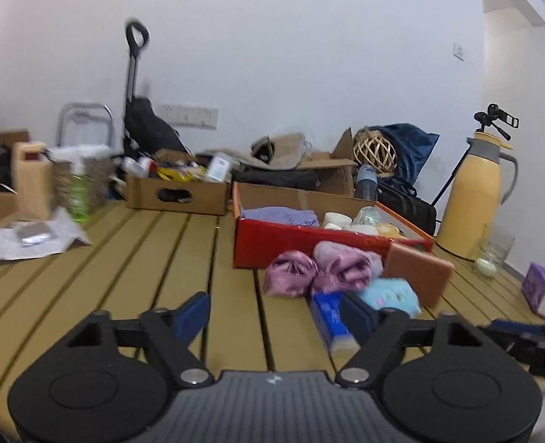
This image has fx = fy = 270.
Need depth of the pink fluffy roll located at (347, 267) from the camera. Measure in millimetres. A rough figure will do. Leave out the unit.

316

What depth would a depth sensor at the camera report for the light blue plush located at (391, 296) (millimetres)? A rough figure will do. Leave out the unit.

294

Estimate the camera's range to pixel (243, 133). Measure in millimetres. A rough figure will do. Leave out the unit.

1081

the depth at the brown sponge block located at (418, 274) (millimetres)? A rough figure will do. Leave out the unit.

335

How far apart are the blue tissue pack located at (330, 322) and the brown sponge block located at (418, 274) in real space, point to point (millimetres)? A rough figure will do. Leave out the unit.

169

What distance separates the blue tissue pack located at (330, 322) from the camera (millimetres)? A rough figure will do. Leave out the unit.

251

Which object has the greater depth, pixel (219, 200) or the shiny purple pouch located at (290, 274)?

pixel (219, 200)

